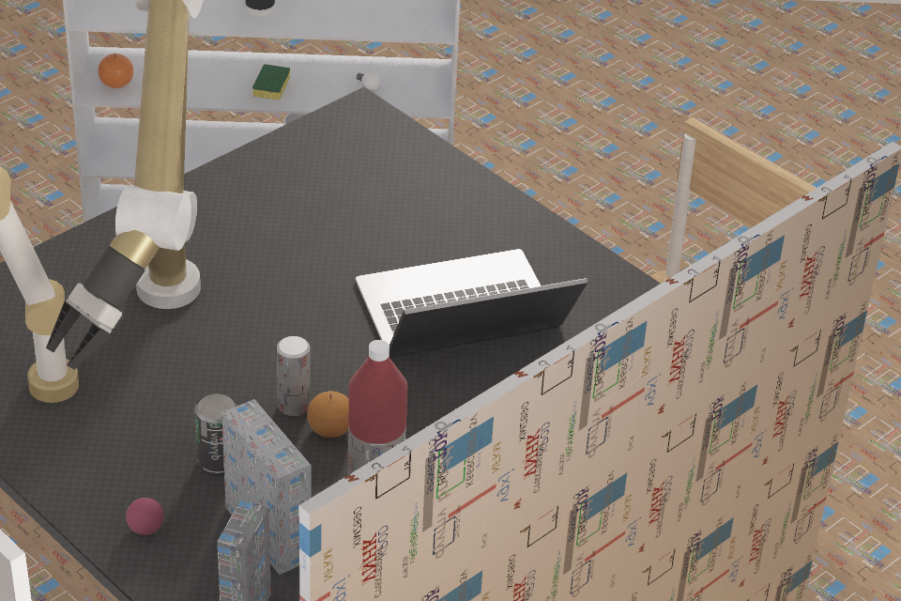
please estimate depth for the can at x=293, y=376
(in feet) A rough figure will do. Reply in plain English.

It's about 11 ft away.

Does the bottle at x=375, y=408 lie beyond 4.6 ft of the camera?

Yes.

Farther one, the box at x=245, y=555 or pixel x=464, y=272? Reply in plain English.

It would be pixel x=464, y=272.

What distance is pixel x=74, y=386 from the camera at, in feet? A rough figure will do. Reply in plain English.

Somewhere near 11 ft.

Determine whether pixel x=476, y=498 or pixel x=199, y=8 is closer to the camera. Reply in plain English.

Pixel x=476, y=498, by the look of it.

